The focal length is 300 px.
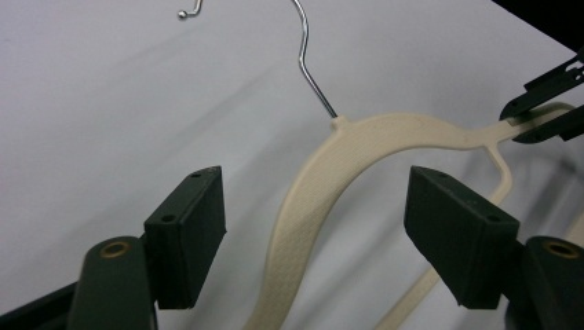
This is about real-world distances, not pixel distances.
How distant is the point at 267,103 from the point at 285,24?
0.268 ft

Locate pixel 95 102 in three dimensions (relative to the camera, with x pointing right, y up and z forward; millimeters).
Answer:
(-96, 31, 145)

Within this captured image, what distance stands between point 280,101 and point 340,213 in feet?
0.25

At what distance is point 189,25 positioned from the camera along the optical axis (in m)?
0.19

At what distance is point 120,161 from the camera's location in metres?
0.14

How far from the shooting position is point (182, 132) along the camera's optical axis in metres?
0.15

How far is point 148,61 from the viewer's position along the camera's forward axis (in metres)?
0.17

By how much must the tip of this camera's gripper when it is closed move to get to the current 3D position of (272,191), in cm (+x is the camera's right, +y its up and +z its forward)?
(-2.0, -0.6, 3.7)

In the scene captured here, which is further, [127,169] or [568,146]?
[568,146]

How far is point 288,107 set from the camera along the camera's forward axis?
0.18 metres

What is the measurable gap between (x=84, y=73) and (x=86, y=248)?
0.09 meters

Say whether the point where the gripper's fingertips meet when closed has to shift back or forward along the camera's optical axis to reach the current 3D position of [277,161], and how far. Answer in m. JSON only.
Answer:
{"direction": "forward", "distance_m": 0.047}

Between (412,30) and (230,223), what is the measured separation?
9.69 inches

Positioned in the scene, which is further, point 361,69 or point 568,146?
point 568,146

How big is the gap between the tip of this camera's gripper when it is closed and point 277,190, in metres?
0.04

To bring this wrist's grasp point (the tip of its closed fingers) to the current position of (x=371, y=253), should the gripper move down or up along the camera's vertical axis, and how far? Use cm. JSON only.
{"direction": "down", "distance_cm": 3.7}

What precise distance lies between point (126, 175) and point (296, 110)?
0.325ft

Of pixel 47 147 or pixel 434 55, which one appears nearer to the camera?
pixel 47 147

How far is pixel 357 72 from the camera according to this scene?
220 mm

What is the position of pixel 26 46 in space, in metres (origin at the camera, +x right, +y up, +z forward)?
(-0.133, 0.060, 0.149)

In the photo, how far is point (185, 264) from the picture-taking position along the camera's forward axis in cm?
6.5

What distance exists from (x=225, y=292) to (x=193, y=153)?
67mm

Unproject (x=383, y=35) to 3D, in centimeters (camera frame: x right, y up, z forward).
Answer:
(7.9, 11.2, 25.5)

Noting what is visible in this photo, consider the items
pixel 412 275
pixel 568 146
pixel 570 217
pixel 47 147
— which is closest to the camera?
pixel 47 147

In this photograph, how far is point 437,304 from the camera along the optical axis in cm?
14.8

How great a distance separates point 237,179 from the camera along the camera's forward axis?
14.9 centimetres

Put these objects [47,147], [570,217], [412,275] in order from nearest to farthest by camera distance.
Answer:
[47,147]
[412,275]
[570,217]
